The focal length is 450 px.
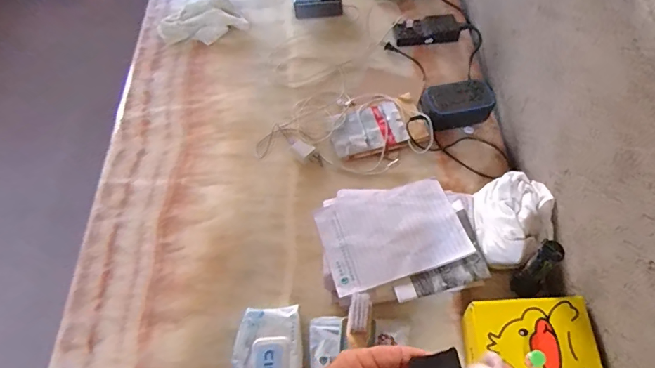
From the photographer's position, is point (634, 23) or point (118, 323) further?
point (118, 323)

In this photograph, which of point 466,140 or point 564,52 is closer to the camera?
point 564,52

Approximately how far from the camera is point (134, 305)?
84.8cm

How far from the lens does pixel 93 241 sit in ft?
3.006

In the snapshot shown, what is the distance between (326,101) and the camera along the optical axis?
1.067 m

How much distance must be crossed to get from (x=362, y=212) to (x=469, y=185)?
24.9 centimetres

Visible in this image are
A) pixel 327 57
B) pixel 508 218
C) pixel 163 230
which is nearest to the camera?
pixel 508 218

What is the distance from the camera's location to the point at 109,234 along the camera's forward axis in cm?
92.6

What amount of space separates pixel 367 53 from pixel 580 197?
0.658 meters

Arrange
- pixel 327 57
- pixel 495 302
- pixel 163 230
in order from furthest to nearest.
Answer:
pixel 327 57 → pixel 163 230 → pixel 495 302

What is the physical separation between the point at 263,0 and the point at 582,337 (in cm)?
112.4

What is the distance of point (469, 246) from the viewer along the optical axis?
789 millimetres

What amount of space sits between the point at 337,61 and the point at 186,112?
0.380m

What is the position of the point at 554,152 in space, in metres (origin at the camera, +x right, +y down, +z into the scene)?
(0.417, -0.058, 0.776)

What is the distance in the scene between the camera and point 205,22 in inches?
47.93

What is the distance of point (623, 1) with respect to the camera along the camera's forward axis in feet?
1.802

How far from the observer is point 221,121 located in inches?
41.96

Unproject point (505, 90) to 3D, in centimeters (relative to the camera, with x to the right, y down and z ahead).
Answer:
(41.0, -21.6, 98.8)

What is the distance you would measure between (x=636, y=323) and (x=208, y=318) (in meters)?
0.678

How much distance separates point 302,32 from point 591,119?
0.791m

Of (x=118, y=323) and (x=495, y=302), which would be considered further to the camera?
(x=118, y=323)

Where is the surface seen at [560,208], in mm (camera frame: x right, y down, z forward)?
(417, 43, 754)

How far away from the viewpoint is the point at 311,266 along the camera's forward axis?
33.26 inches
